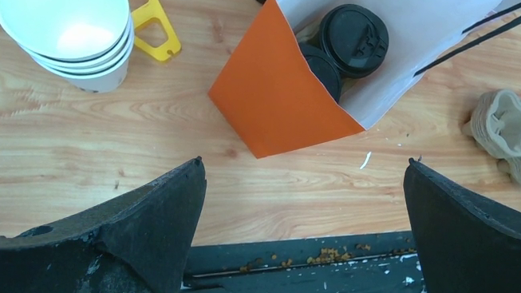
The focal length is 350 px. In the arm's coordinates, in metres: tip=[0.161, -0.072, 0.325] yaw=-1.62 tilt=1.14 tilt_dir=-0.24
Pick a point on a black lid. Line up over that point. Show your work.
Black lid: pixel (321, 64)
Spot straight below the gripper: (208, 188)
Gap right in the image ≈ 0.095 m
Gap up in the image ≈ 0.133 m
Image right, in the arm's axes = (cos(yaw), sin(yaw)) = (cos(-1.62), sin(-1.62)) = (-0.049, -0.999)
Image up, in the arm's axes = (-sin(yaw), cos(yaw)) = (0.999, -0.049)
Move = gap right * image right + gap up * image up = 0.095 * (-0.049, -0.999) + 0.133 * (0.999, -0.049) = (0.128, -0.101) m
New position = tip + move = (0.161, -0.072) + (0.128, -0.101) = (0.289, -0.173) m
Length of the move = sqrt(0.128^2 + (-0.101)^2) = 0.163 m
Already lined up (within 0.02 m)? 0.163 >= 0.02, so no
